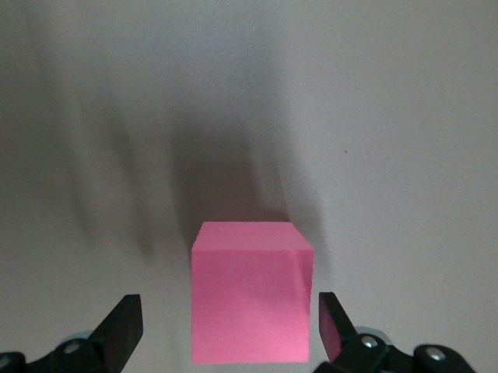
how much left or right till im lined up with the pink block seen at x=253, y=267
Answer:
1.2 cm to the right.
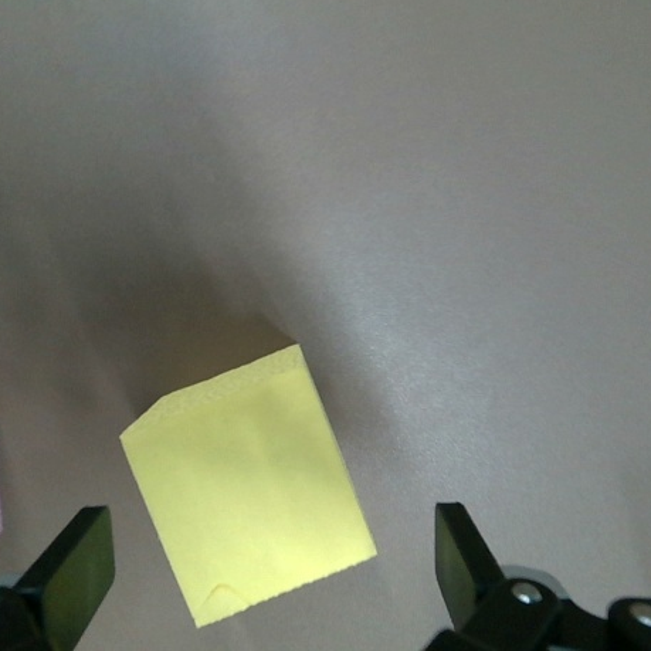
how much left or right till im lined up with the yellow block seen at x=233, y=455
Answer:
1.2 cm to the left.
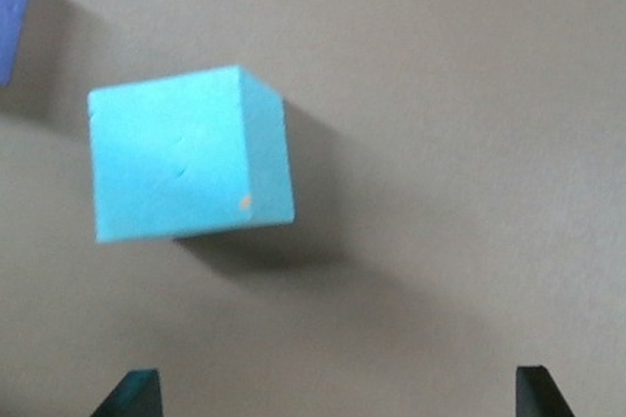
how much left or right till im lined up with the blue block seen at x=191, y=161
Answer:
5.8 cm to the left.
